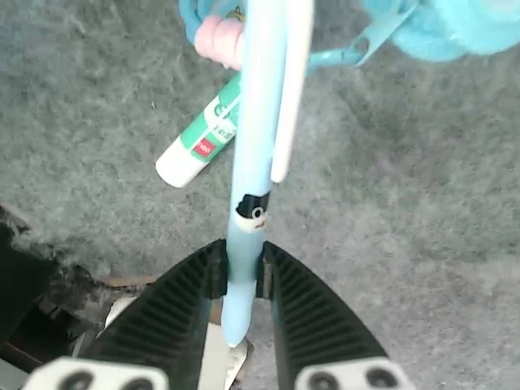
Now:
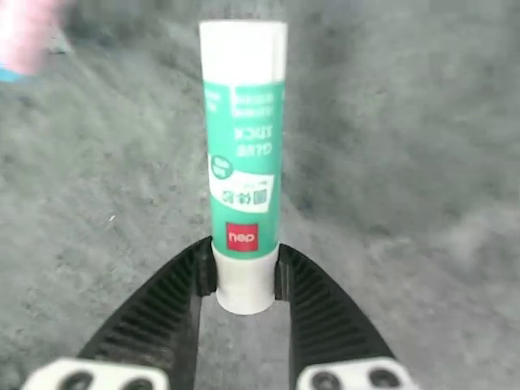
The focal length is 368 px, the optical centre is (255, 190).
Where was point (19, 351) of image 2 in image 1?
[112, 251]
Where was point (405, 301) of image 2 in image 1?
[414, 299]
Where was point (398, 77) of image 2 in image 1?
[488, 152]
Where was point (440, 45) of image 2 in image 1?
out of view
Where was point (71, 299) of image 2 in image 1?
[176, 226]
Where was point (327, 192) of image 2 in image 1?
[401, 211]
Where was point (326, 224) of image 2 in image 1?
[388, 232]
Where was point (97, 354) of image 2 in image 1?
on the gripper
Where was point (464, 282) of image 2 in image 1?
[459, 298]
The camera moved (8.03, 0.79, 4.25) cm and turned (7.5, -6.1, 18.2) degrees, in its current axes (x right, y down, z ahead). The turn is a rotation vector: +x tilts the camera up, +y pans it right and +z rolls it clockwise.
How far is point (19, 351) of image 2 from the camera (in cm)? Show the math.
In image 1: (112, 251)
Lens distortion: small
Corrected for the turn = (112, 251) rotated by (-7.5, 6.1, -18.2) degrees = (184, 335)
Parallax in x = 184 - 19 = 165 px
Pixels from centre = 184 - 255 = -71 px
Depth = (focal length · move right - pixels from centre · move ahead) / parallax = (368 · 8.03 - (-71) · 4.25) / 165 = (2955.04 - (-301.75)) / 165 = 3256.79 / 165 = 19.7 cm
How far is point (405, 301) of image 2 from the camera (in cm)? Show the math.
In image 1: (414, 299)
Lens distortion: small
Corrected for the turn = (414, 299) rotated by (-7.5, 6.1, -18.2) degrees = (508, 293)
Parallax in x = 508 - 405 = 103 px
Pixels from centre = 508 - 255 = 253 px
Depth = (focal length · move right - pixels from centre · move ahead) / parallax = (368 · 8.03 - 253 · 4.25) / 103 = (2955.04 - 1075.25) / 103 = 1879.79 / 103 = 18.3 cm
